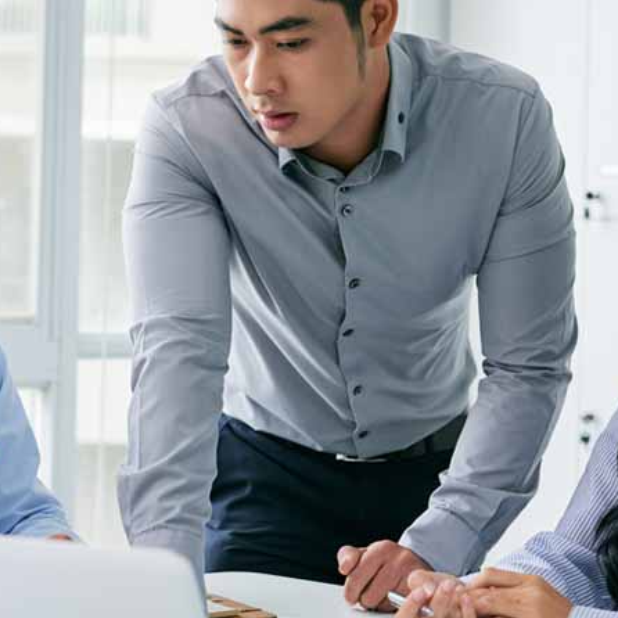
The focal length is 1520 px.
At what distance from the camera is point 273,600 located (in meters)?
1.78

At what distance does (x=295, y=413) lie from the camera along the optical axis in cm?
235

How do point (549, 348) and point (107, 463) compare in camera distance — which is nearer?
point (549, 348)

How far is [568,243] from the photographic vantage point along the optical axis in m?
2.25

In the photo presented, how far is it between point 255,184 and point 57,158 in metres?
1.77

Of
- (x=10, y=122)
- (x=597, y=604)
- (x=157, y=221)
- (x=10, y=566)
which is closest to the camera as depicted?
(x=10, y=566)

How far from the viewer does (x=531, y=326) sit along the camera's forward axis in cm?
219

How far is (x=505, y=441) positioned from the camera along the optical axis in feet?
6.95

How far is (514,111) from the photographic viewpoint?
87.7 inches

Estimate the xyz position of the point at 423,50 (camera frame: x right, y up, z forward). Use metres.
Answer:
(0.17, 0.39, 2.30)

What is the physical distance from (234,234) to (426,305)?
11.9 inches

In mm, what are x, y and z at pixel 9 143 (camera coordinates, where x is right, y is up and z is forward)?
(-751, 414, 3803)

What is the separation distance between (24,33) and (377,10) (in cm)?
193

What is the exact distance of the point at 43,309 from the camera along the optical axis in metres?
3.84

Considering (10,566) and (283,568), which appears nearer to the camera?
(10,566)

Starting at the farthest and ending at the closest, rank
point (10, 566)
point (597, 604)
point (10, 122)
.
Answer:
point (10, 122)
point (597, 604)
point (10, 566)

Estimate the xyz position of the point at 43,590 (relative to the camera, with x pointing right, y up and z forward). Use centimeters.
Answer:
(-18, -19, 104)

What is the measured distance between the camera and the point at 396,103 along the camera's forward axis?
2173 mm

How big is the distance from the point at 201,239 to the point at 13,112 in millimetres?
1848

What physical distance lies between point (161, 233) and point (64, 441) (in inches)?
71.9

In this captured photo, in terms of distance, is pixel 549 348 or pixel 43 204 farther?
pixel 43 204

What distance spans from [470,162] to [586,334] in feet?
5.64

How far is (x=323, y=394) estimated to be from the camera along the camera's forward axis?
232 cm
